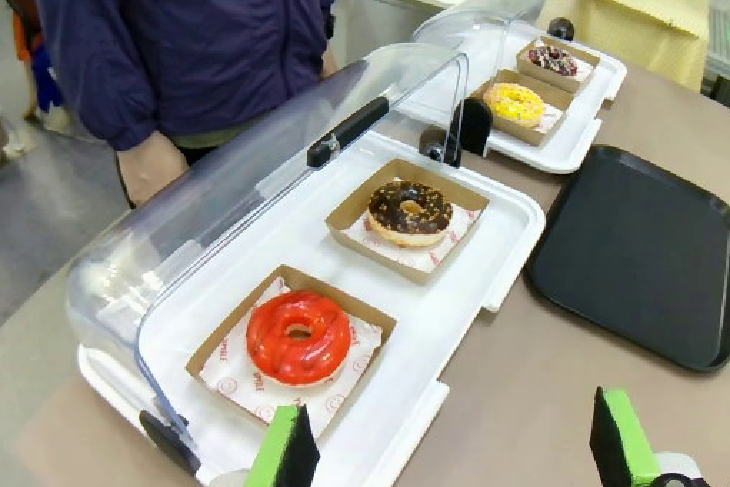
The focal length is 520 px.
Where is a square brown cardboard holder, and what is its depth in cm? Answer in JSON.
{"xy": [345, 216], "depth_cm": 56.0}
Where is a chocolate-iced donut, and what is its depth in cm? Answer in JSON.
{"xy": [410, 213], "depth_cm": 56.1}
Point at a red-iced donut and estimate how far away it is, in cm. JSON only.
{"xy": [296, 334], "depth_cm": 44.1}
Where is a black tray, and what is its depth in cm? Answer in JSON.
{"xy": [636, 253], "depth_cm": 60.0}
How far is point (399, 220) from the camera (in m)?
0.548
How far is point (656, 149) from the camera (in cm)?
77.2
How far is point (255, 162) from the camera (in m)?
0.379
